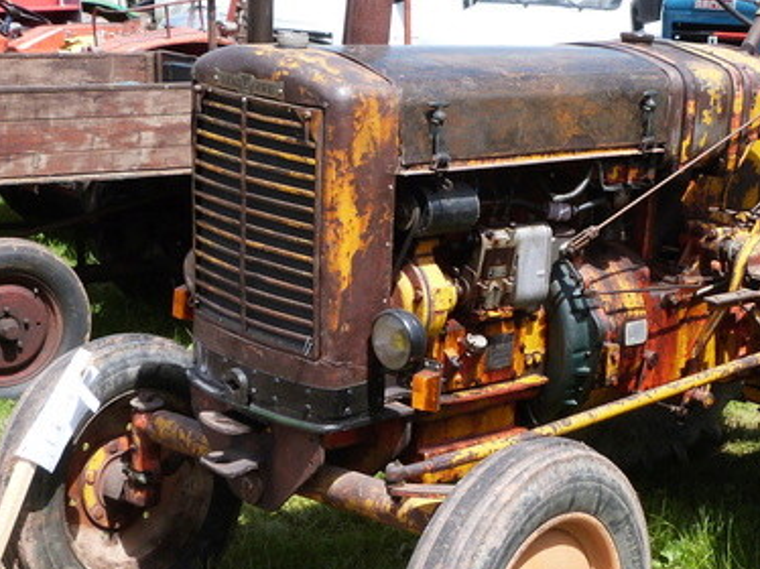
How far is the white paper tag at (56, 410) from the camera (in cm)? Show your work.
Opposite edges: (90, 352), (24, 463)
Actual size: about 30.8 cm
Size in the image = sqrt((90 - 24)^2 + (463 - 352)^2) = 129 px
Focal length: about 1490 px
Depth = focal length * actual size / size in the image = 1490 * 30.8 / 129 = 355.8 cm
